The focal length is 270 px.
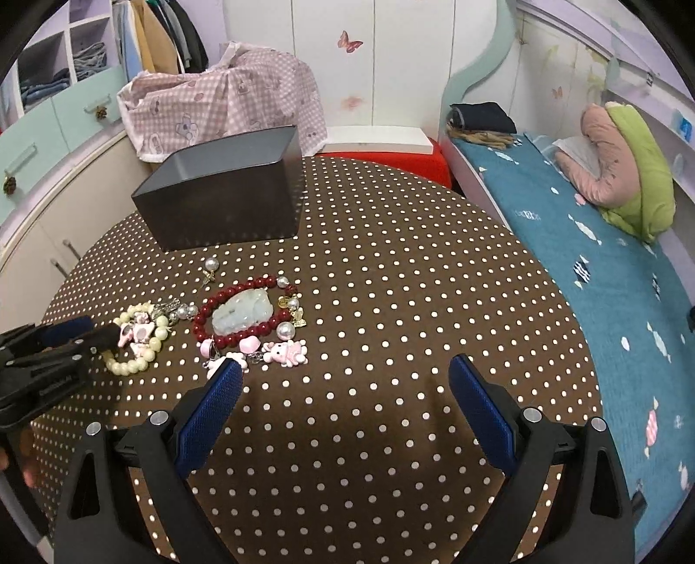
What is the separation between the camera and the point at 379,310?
0.169 metres

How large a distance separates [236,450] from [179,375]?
0.064m

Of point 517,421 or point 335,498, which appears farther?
point 335,498

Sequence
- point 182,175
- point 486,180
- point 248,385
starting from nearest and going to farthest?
point 248,385 → point 182,175 → point 486,180

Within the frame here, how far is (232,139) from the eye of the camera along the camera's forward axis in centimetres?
22.4

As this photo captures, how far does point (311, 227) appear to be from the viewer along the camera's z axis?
0.223 metres

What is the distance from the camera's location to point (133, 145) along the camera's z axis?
0.595 meters

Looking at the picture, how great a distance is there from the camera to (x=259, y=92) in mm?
659

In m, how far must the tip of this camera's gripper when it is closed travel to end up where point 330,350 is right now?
0.025

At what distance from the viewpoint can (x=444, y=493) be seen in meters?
0.097

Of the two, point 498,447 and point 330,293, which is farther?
point 330,293

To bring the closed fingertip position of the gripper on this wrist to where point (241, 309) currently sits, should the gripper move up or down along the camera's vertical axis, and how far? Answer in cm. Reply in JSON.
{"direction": "up", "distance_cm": 2.3}

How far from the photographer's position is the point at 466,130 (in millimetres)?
1019

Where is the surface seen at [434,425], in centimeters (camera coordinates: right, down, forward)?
(4.8, 7.1, 12.1)

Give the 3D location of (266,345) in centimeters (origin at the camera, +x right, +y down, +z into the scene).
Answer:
(-4.4, 3.3, 15.1)

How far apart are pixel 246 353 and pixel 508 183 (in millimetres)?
1042

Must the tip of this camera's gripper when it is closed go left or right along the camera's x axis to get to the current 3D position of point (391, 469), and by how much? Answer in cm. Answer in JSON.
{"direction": "right", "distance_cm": 2.3}

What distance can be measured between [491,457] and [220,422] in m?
0.097

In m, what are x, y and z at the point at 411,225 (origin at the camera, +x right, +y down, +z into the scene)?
(0.058, -0.054, 0.219)

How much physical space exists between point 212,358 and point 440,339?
0.455ft

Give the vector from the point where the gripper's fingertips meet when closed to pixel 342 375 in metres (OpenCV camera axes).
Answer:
(-0.001, 0.011, 0.014)

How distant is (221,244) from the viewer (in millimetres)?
218

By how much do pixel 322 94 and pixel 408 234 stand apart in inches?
53.80

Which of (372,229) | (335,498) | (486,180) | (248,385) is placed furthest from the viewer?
(486,180)

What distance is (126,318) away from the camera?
0.167 meters

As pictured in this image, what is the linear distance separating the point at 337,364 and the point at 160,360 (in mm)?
123

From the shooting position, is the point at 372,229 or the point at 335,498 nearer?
the point at 335,498
